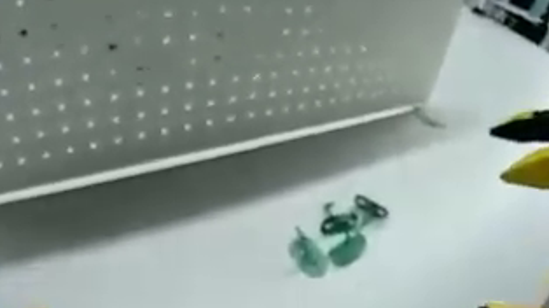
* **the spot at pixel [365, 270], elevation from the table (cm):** 0
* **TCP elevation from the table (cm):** 18
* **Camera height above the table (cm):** 29
